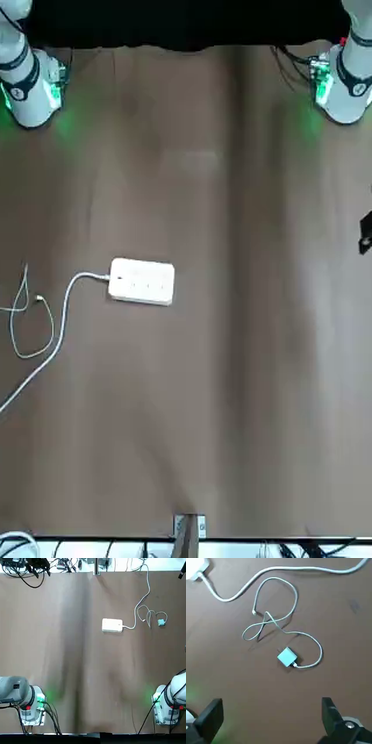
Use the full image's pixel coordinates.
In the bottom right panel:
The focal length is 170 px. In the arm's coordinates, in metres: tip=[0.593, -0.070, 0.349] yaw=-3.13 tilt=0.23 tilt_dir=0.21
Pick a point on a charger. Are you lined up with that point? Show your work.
Charger: at (286, 657)
Spot straight below the gripper: (307, 640)
Error right in the picture ≈ -0.057 m
Error up in the picture ≈ -0.049 m
Picture right, in the arm's axes = (cos(yaw), sin(yaw)) = (cos(-3.13), sin(-3.13)) = (-1.000, -0.012)
Picture up, in the arm's axes = (-sin(yaw), cos(yaw)) = (0.012, -1.000)
Move = error right × picture right + error up × picture up = -0.057 × (-1.000, -0.012) + (-0.049) × (0.012, -1.000) = (0.056, 0.050) m
New position = tip + move = (0.593, -0.070) + (0.056, 0.050) = (0.649, -0.020) m
Length of the move = √(0.056² + 0.050²) = 0.075 m
Lined up (within 0.02 m)? 0.075 ≥ 0.02, so no
